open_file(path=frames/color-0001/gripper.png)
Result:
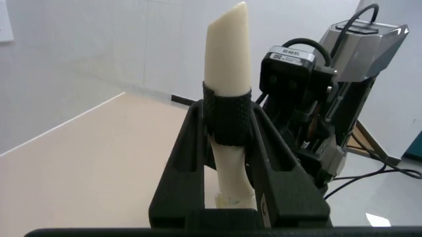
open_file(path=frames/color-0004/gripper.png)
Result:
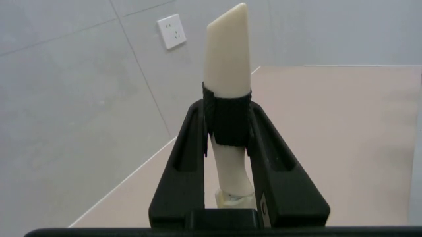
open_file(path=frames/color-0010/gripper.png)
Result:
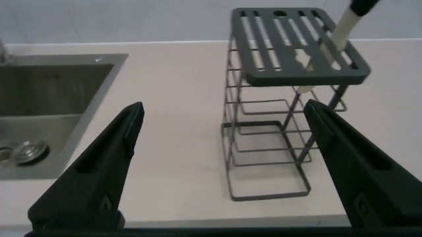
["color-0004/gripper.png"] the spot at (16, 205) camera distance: 17.8 in
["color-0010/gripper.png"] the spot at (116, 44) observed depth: 27.2 in
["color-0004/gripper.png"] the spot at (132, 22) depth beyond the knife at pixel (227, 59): 20.0 in
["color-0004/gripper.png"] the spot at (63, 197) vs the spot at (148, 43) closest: the spot at (63, 197)
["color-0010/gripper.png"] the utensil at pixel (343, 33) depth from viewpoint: 8.1 in
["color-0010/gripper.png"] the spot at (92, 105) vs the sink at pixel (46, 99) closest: the spot at (92, 105)
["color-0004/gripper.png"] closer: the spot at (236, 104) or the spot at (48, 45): the spot at (236, 104)
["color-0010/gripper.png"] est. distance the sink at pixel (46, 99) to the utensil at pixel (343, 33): 29.8 in
